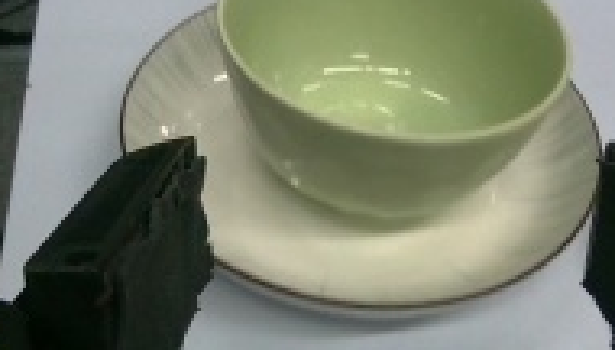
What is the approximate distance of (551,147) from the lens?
0.899 feet

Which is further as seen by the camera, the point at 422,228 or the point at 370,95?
the point at 370,95

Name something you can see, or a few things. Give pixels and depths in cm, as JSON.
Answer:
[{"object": "white saucer", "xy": [409, 251], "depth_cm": 25.0}, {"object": "pale green bowl", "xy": [393, 72], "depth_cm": 30.1}]

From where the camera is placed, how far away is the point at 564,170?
0.26 m

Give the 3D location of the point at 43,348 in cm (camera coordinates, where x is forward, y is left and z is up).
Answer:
(7.2, 2.7, -1.8)

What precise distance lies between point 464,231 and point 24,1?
1.34m

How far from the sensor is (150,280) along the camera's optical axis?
80mm

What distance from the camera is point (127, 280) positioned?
7.3 centimetres

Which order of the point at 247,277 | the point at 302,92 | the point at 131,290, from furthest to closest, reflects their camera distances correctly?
the point at 302,92 > the point at 247,277 > the point at 131,290

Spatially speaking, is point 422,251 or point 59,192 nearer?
point 422,251

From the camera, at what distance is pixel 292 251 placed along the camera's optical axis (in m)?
0.25

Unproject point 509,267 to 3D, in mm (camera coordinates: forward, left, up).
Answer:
(232, -68, -31)

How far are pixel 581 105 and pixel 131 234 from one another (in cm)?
23.5

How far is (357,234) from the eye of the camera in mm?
254

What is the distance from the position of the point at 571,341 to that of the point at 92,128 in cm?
20.5

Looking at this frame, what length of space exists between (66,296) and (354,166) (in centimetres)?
14.6

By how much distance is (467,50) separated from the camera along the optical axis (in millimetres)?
282

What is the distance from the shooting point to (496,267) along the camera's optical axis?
23.7cm
